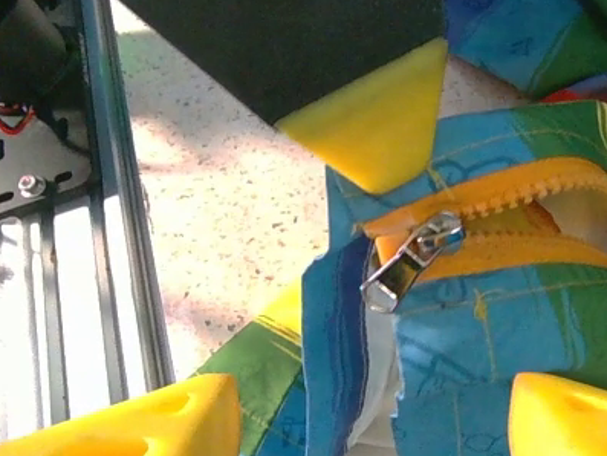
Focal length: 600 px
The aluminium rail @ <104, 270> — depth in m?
0.338

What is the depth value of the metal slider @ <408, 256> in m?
0.138

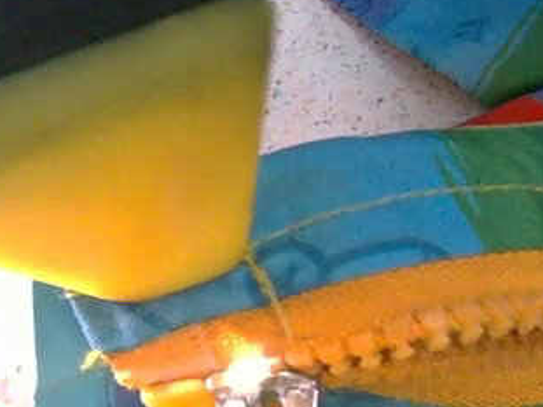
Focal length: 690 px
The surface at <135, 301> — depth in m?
0.071

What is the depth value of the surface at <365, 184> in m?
0.083

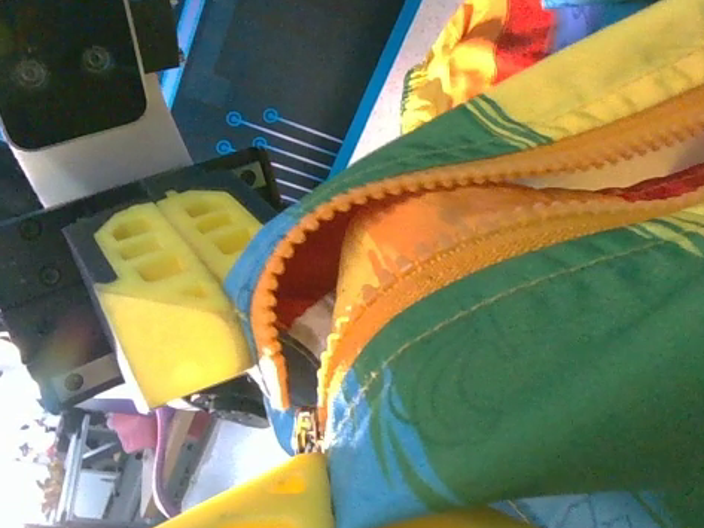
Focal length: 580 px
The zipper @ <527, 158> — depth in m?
0.098

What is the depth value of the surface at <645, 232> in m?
0.087

